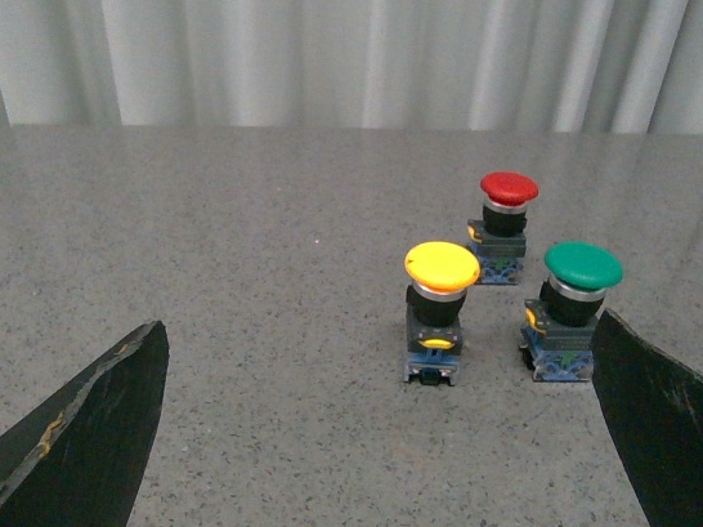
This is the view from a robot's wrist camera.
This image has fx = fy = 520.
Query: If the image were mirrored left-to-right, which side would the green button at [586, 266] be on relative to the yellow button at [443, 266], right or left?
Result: left
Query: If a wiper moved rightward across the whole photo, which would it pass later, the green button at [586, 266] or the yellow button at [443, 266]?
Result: the green button
